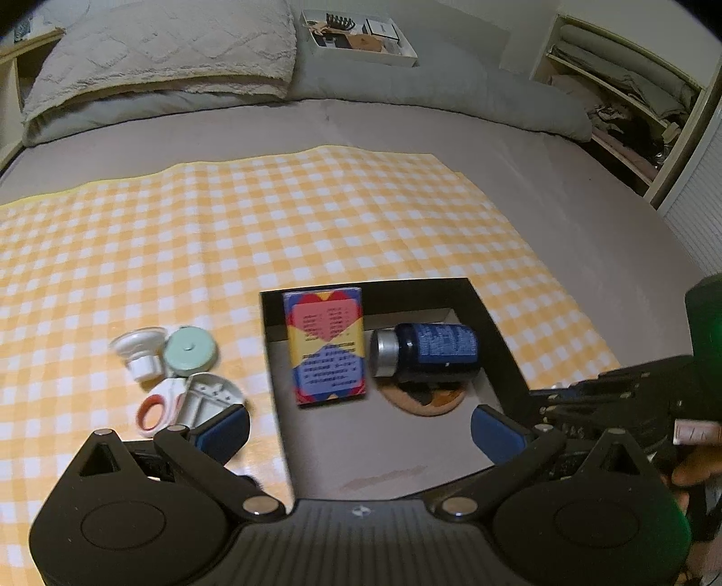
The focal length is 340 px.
### Quick check: width of the colourful card box at pixel (326, 347)? A rough figure will do. Use a full sentence.
The real-world width of the colourful card box at pixel (326, 347) is close to 60 mm.

### How far is the mint round tin from where the picture was taken? A rough figure will do. Use a full sentence.
Along the camera's viewing axis, the mint round tin is 273 mm out.

### Tell me: the white divided tray or the black open box at pixel (483, 324), which is nearer the camera? Use a full sentence.
The white divided tray and the black open box at pixel (483, 324) differ in depth, and the closer of them is the white divided tray.

### In the real world, how long is the colourful card box at pixel (326, 347)? A rough figure will do. Use a full sentence.
Physically, the colourful card box at pixel (326, 347) is about 90 mm in length.

### Please tell me whether the white suction cup or the cork coaster is farther from the camera. Use a full sentence.
Of the two, the white suction cup and the cork coaster, the farther is the cork coaster.

### In this picture, how far from the camera is the dark blue bottle? A rough figure will do. Use a full sentence.
Seen from the camera, the dark blue bottle lies at a depth of 265 mm.

